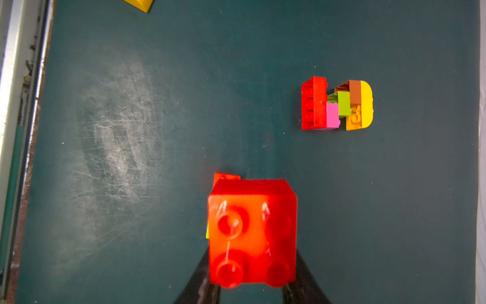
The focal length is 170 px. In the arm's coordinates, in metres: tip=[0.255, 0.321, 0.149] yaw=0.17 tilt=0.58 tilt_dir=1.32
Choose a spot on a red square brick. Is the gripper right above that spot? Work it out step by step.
Red square brick: at (252, 226)
Spot straight below the gripper: (246, 247)
Gap right in the picture ≈ -0.006 m (measured parallel to the ground, though from here the point appears right of the landing spot)
Gap up in the picture ≈ 0.021 m
Picture right, in the arm's axes = (cos(yaw), sin(yaw)) = (cos(0.17), sin(0.17)) = (0.986, 0.169)
Picture up, in the arm's axes = (-sin(yaw), cos(yaw)) = (-0.169, 0.986)
Move = gap right * picture right + gap up * picture up = -0.006 * (0.986, 0.169) + 0.021 * (-0.169, 0.986) = (-0.009, 0.020) m
Goal = tip + move = (0.255, 0.321) + (-0.009, 0.020) = (0.246, 0.341) m
Distance to move = sqrt((-0.009)^2 + 0.020^2) = 0.022 m
Lined up (within 0.02 m)? 0.022 >= 0.02, so no
